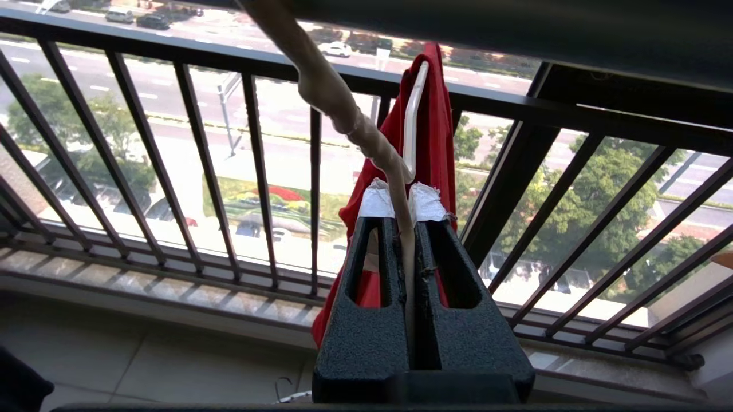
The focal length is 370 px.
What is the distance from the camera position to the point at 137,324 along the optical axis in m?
1.360

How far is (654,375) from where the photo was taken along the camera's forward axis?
118.6cm

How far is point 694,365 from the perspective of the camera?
1.180 meters

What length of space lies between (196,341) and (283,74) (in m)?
1.111

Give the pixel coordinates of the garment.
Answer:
(436, 131)

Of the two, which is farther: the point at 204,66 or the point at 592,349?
the point at 592,349

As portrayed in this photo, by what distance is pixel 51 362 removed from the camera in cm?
126.6

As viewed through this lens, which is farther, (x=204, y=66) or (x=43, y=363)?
(x=43, y=363)

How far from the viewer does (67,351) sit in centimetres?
129.0

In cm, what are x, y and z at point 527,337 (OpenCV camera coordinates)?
(50.8, 41.5, 116.1)

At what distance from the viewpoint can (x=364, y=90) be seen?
0.640m

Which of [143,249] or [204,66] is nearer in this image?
[204,66]

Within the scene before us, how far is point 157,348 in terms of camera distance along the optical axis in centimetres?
131.4

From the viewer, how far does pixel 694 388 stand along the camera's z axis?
3.818 feet

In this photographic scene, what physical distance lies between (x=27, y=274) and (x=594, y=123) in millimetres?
1647

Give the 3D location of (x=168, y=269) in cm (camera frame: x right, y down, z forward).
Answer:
(-65.3, 20.6, 120.8)

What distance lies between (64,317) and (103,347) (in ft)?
0.681

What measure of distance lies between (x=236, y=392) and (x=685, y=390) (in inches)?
58.28
